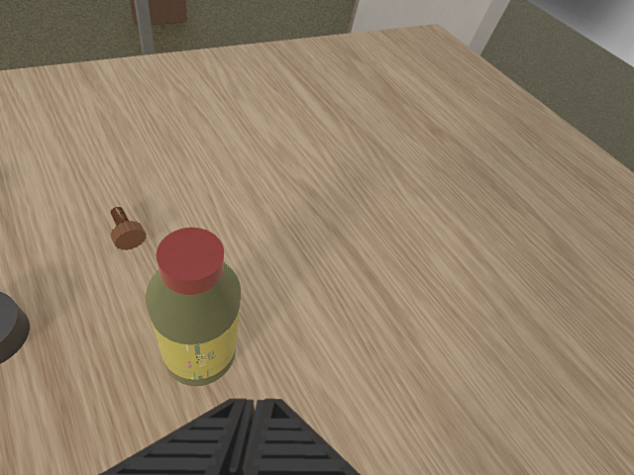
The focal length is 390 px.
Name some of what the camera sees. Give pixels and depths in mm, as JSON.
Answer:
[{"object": "bolt", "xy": [126, 231], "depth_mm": 296}, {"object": "bottle", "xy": [194, 306], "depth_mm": 188}]

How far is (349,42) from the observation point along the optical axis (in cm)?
60.3

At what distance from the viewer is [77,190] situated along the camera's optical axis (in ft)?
1.109

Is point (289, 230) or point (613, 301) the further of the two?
point (613, 301)

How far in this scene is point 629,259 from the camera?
0.428 metres

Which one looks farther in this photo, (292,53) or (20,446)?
(292,53)

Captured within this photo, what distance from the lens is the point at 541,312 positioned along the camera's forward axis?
0.359 metres

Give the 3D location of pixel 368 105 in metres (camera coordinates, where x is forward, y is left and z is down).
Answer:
(0.508, -0.066, -0.172)

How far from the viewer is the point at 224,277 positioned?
0.197m

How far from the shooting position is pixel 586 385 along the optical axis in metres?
0.323

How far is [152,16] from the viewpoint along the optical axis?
87.23 inches

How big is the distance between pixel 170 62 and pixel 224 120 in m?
0.122

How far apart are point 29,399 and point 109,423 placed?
5.1 centimetres

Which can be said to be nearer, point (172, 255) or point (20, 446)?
point (172, 255)

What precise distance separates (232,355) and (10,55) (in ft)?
7.576

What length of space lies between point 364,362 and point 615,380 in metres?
0.222

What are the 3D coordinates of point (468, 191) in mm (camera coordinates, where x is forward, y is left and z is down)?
(443, -172, -52)

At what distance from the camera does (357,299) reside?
32.8cm
